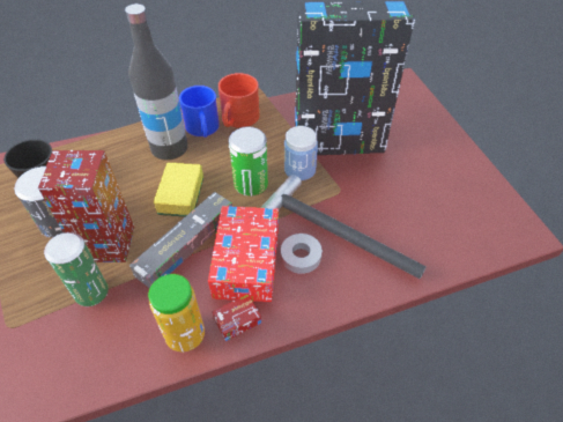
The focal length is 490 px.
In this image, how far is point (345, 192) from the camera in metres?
0.947

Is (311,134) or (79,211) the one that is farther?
(311,134)

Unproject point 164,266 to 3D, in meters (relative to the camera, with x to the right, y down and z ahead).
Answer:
(-0.190, 0.091, 0.806)

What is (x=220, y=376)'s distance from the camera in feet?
5.284

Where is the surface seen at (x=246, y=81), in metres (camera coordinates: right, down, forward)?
(-0.075, -0.281, 1.063)

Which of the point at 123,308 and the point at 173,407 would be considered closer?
the point at 123,308

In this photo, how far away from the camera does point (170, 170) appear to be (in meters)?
0.933

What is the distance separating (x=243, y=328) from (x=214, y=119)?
0.473 meters

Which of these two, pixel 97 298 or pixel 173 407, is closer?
pixel 97 298

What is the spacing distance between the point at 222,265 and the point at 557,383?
1.387 m

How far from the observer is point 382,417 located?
1.520m

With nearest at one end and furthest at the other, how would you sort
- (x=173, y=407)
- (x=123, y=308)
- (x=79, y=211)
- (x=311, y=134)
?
(x=79, y=211) → (x=123, y=308) → (x=311, y=134) → (x=173, y=407)

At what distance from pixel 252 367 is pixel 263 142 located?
1004 millimetres

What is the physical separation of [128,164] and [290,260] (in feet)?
1.324

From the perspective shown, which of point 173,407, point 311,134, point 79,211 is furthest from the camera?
point 173,407

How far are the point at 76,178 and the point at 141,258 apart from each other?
0.170m

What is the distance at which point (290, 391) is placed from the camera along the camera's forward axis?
62.06 inches

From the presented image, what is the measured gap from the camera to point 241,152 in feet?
2.782

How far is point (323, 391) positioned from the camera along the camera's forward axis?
1575 mm

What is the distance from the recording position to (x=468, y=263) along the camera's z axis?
84.3cm

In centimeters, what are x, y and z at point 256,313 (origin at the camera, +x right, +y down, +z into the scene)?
(-3.9, 15.9, 75.6)

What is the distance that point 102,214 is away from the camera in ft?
2.443

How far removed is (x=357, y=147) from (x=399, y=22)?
27.8 centimetres
